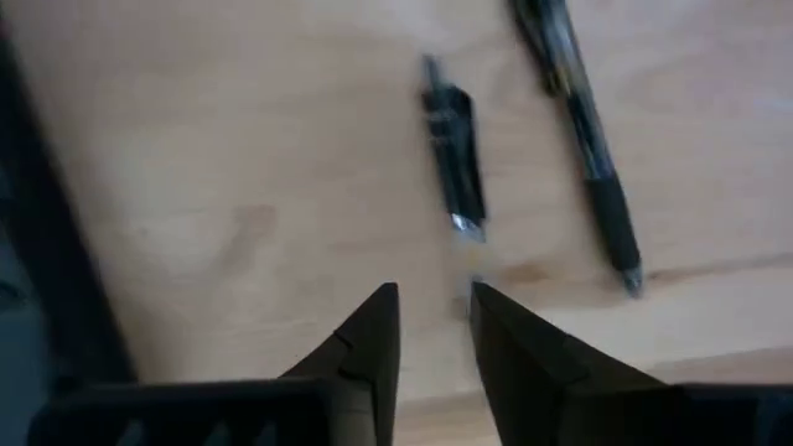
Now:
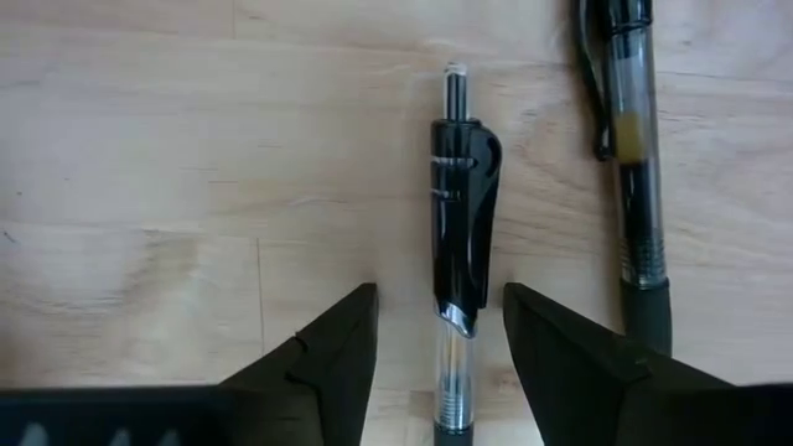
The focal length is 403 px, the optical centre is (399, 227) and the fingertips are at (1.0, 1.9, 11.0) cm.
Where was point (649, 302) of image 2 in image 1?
[607, 191]
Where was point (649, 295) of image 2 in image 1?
[605, 185]
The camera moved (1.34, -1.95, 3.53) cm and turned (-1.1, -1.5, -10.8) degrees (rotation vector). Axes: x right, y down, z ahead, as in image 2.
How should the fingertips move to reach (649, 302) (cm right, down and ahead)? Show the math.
Same point in image 1: (607, 191)
Lens distortion: small
With the camera's turn undone = (607, 191) rotated by (1.1, 1.5, 10.8) degrees = (625, 224)
Shift in y = 224 - 302 = -78 px
Pixels from centre = 224 - 227 = -3 px
Depth = (focal length * move down - pixels from centre * move ahead) / shift = (403 * (-1.95) - (-3) * 3.53) / (-78) = (-785.85 - (-10.59)) / (-78) = -775.26 / (-78) = 9.9 cm
Right of the camera = (x - centre x) * depth / focal length = (649 - 399) * 9.9 / 403 = 6.1 cm
Down from the camera = (y - centre y) * depth / focal length = (302 - 227) * 9.9 / 403 = 1.8 cm
From the fingertips = (right, down, depth) - fingertips = (6.1, 1.8, 9.9) - (1.0, 1.9, 11.0) = (5.1, -0.1, -1.1) cm
Between the fingers? no
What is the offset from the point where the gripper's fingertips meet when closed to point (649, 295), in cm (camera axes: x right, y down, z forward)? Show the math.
Same point in image 1: (605, 185)
Lens distortion: small
With the camera's turn undone = (605, 185) rotated by (1.1, 1.5, 10.8) degrees = (624, 218)
Shift in y = 218 - 295 = -77 px
Pixels from centre = 218 - 227 = -9 px
Depth = (focal length * move down - pixels from centre * move ahead) / shift = (403 * (-1.95) - (-9) * 3.53) / (-77) = (-785.85 - (-31.77)) / (-77) = -754.08 / (-77) = 9.8 cm
Right of the camera = (x - centre x) * depth / focal length = (649 - 399) * 9.8 / 403 = 6.1 cm
Down from the camera = (y - centre y) * depth / focal length = (295 - 227) * 9.8 / 403 = 1.7 cm
From the fingertips = (right, down, depth) - fingertips = (6.1, 1.7, 9.8) - (1.0, 1.9, 11.0) = (5.1, -0.2, -1.2) cm
Between the fingers? no
